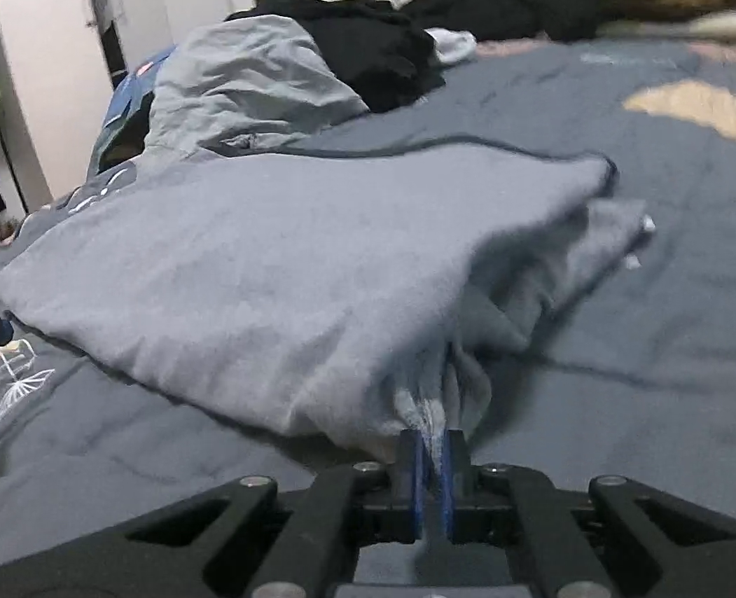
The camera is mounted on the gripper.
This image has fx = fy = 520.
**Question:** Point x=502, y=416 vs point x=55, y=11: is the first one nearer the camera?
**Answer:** yes

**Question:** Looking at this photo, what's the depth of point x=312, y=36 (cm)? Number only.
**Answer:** 69

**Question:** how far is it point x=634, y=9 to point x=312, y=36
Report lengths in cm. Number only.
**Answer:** 83

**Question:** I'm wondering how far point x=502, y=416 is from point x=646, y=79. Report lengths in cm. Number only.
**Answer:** 69

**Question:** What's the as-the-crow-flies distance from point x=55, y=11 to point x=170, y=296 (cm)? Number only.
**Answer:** 191

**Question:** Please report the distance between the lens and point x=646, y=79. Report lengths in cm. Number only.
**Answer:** 65

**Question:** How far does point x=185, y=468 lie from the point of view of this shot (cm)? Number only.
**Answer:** 20

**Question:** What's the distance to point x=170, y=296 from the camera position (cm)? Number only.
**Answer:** 30

